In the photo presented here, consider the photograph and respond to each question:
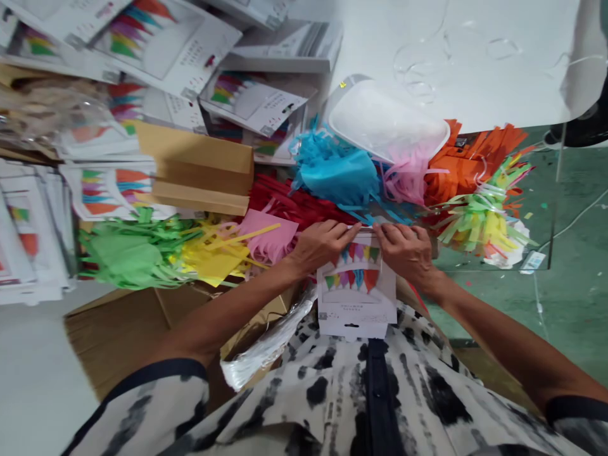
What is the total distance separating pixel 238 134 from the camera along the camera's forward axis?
0.399 meters

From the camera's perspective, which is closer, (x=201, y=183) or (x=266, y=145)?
(x=266, y=145)

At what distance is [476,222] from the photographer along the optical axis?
296mm

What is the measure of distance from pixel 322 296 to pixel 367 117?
0.484 m

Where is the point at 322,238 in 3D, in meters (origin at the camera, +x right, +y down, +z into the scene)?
(0.033, 0.024, 0.337)

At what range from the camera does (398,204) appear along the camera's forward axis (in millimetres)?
381

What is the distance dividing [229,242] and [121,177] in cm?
27.2

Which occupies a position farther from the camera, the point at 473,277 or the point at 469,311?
the point at 473,277

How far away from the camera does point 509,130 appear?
32.1 cm

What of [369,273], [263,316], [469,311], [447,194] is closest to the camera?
[469,311]

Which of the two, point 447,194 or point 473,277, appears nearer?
point 447,194

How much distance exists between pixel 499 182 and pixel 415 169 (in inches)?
5.98

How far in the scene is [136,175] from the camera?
45.9 centimetres

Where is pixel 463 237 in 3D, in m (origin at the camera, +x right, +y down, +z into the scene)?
(0.286, 0.022, 0.316)

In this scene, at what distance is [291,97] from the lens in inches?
13.86

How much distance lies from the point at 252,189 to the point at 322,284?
0.306 meters

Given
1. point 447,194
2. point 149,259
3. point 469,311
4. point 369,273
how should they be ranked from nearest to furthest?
point 469,311 → point 447,194 → point 369,273 → point 149,259

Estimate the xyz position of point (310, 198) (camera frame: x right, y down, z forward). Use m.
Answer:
(0.014, -0.073, 0.379)

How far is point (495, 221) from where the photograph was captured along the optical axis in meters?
0.293

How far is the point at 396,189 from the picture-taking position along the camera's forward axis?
0.344 m

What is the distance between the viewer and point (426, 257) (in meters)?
0.315

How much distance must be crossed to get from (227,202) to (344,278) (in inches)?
12.61

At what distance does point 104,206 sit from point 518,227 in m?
0.859
